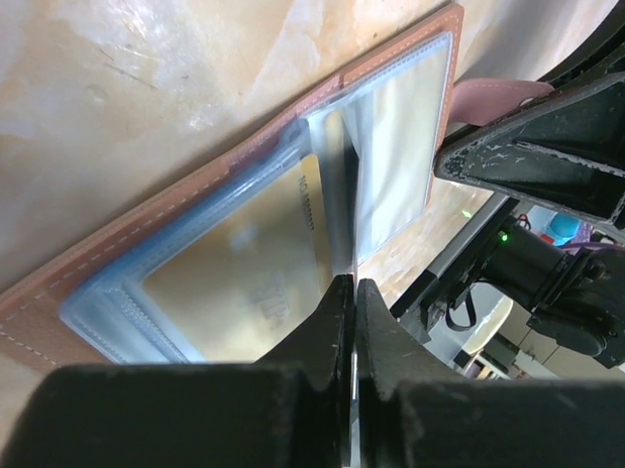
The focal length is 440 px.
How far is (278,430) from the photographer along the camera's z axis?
3.1 centimetres

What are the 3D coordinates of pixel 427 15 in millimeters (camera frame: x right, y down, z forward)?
(37, -70, 137)

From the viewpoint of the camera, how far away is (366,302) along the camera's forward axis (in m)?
0.115

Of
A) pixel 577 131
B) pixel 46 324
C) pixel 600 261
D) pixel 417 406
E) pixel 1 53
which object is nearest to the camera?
pixel 417 406

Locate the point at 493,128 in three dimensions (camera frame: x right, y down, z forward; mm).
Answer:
(76, -44, 176)

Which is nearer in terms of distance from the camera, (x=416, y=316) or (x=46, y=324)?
(x=46, y=324)

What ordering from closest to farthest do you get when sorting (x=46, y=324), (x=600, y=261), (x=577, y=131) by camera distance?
(x=46, y=324) < (x=577, y=131) < (x=600, y=261)

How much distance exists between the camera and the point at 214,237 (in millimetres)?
116

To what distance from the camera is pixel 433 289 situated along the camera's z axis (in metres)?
0.361

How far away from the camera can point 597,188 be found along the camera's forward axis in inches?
7.17

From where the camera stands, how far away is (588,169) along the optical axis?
0.180 metres

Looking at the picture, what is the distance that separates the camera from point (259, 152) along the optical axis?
0.375 feet

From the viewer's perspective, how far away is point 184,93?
0.092 meters

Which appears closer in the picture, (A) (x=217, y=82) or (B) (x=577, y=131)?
(A) (x=217, y=82)

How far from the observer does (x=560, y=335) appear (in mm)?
338

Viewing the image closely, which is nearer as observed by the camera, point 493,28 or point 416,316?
point 493,28

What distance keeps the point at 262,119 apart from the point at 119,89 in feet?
0.122

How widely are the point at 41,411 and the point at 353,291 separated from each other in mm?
99

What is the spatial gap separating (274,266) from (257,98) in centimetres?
5.7

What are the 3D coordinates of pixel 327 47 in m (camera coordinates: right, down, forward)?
(0.004, -0.049, 0.114)

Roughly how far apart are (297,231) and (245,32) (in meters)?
0.065

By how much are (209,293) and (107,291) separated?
31 millimetres

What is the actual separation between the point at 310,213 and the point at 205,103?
0.056 metres
